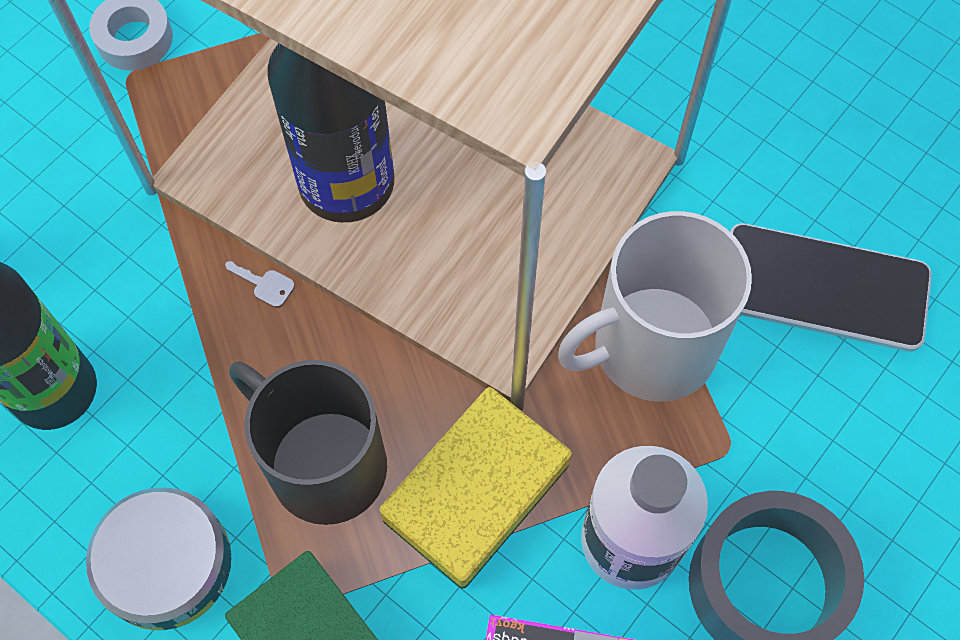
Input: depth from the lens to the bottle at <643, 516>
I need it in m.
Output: 0.685 m
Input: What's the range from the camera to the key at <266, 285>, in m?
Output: 0.865 m
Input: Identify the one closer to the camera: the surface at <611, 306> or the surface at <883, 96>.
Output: The surface at <611, 306>
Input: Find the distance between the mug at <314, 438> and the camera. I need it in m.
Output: 0.820 m
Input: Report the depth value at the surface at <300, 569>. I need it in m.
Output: 0.751 m
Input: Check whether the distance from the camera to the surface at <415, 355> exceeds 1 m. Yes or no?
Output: No
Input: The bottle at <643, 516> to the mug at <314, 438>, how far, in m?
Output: 0.244 m
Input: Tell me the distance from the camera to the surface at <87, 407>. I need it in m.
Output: 0.834 m
